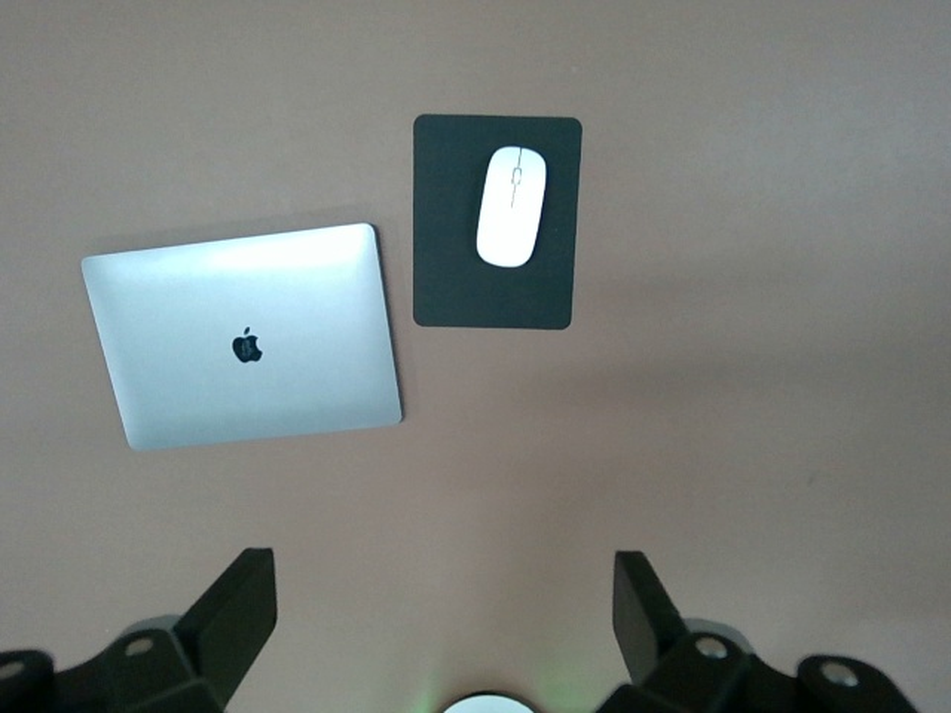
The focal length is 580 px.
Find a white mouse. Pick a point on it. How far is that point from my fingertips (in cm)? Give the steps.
Where the fingertips would meet: at (444, 580), depth ≈ 16.4 cm
White mouse: at (510, 214), depth ≈ 55.9 cm
Ahead = object depth - fingertip depth = 55.9 - 16.4 = 39.5 cm
Right of the fingertips ≈ 4.0 cm
Down from the fingertips ≈ -20.6 cm
Distance = sqrt(ahead^2 + right^2 + down^2) = sqrt(39.5^2 + 4.0^2 + (-20.6)^2) = 44.7 cm
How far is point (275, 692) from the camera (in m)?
0.707
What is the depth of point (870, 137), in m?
0.563
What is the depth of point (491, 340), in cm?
60.9
